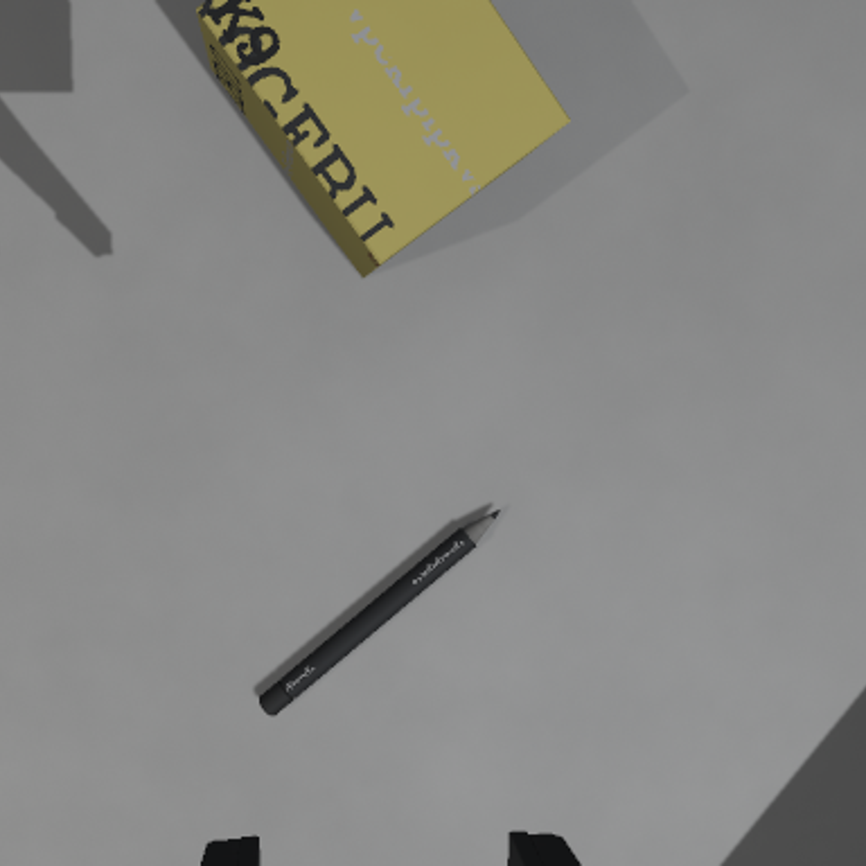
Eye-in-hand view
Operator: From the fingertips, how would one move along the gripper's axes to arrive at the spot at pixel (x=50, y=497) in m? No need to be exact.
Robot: left by 0.10 meters, up by 0.01 meters, forward by 0.21 meters
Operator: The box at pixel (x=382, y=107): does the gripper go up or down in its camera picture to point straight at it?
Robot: up
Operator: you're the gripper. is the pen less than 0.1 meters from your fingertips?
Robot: no
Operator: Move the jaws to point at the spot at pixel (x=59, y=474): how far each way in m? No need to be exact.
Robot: left by 0.10 meters, up by 0.02 meters
